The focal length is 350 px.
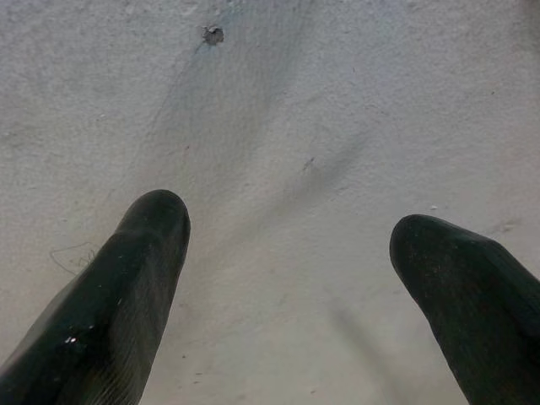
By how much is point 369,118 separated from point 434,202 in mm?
87

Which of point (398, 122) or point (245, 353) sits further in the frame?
point (245, 353)

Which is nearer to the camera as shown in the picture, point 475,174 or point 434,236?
point 434,236

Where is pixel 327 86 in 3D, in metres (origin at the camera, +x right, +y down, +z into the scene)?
(0.025, -0.053, 0.156)

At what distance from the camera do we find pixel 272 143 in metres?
0.17

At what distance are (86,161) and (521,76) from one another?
216mm

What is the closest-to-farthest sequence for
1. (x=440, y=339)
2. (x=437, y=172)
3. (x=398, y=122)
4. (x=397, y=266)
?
(x=440, y=339) < (x=397, y=266) < (x=398, y=122) < (x=437, y=172)

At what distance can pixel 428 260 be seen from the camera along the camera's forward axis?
8.7 cm

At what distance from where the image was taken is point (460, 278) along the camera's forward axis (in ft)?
0.24

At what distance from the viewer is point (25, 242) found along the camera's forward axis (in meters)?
0.18

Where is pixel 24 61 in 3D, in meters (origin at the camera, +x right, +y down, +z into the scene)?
(-0.091, -0.052, 0.125)

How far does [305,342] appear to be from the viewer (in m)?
0.32

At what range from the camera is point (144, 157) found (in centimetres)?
16.1

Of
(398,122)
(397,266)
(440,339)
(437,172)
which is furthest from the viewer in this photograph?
(437,172)

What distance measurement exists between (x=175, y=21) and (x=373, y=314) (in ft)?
0.91

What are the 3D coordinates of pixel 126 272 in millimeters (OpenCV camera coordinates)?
(-27, 13, 64)

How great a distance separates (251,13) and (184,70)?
0.03 m

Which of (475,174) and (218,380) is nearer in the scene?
(475,174)

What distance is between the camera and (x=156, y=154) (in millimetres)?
162

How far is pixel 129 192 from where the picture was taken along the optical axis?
6.80 inches

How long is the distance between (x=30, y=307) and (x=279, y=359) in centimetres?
21.3

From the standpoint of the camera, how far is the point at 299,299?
0.884 ft
